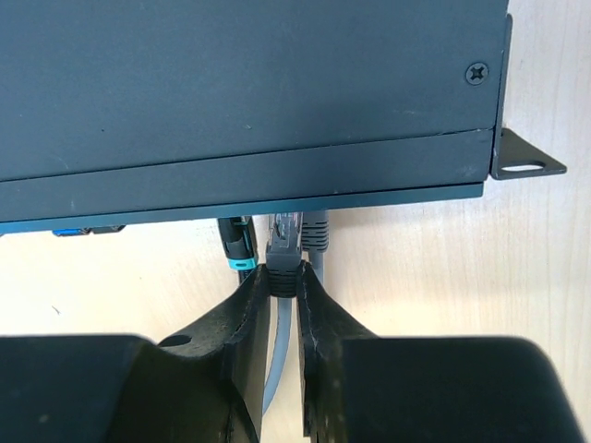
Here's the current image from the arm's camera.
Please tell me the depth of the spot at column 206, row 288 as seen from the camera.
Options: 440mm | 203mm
203mm

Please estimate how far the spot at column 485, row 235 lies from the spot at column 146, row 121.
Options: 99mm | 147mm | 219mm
147mm

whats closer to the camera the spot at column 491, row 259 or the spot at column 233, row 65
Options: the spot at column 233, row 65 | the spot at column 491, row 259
the spot at column 233, row 65

